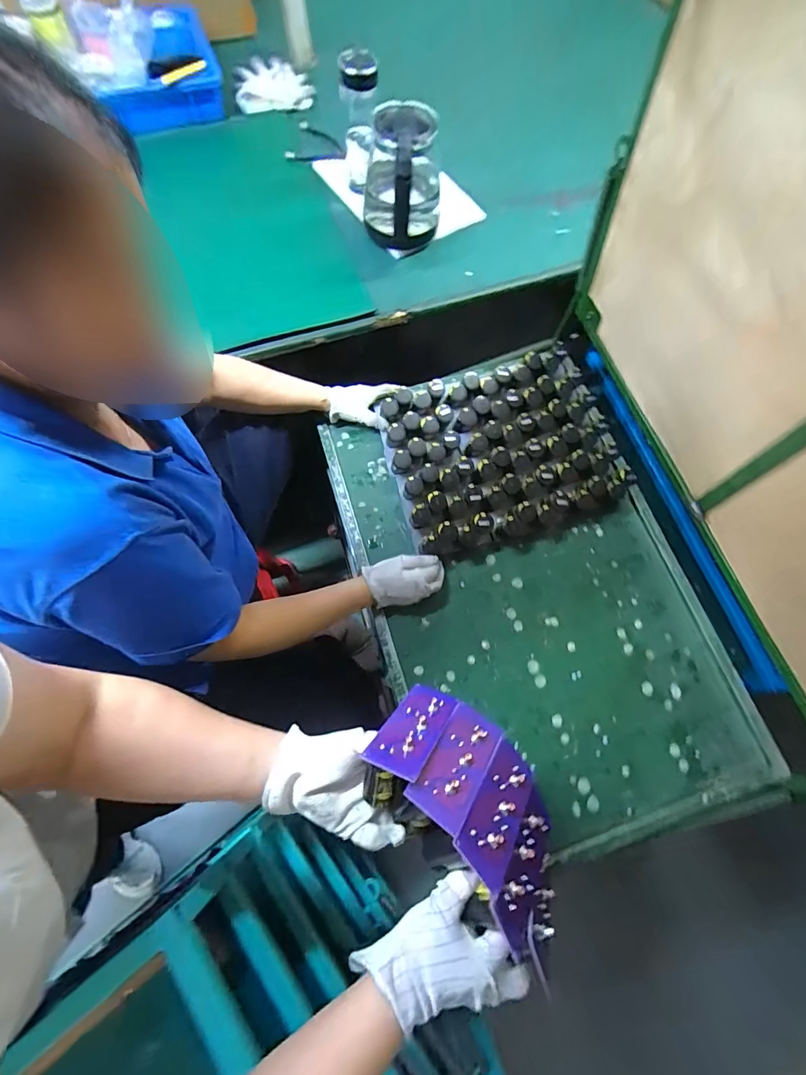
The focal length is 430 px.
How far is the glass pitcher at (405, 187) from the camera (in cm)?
78.0
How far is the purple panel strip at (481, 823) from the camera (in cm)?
41.7
